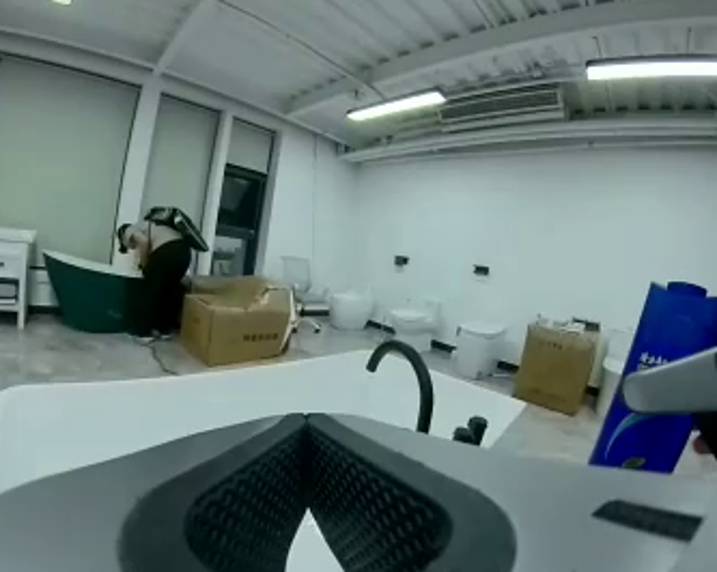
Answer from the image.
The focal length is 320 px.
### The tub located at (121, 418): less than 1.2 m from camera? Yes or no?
yes

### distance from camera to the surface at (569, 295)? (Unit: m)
3.161 m, roughly.

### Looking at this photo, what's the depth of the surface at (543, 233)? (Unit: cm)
Roughly 333.3 cm from the viewpoint.

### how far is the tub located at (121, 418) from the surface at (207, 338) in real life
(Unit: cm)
Around 159.7 cm.

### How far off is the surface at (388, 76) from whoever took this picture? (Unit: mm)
About 2676 mm.

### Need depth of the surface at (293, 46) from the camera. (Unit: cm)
Its depth is about 253.1 cm.

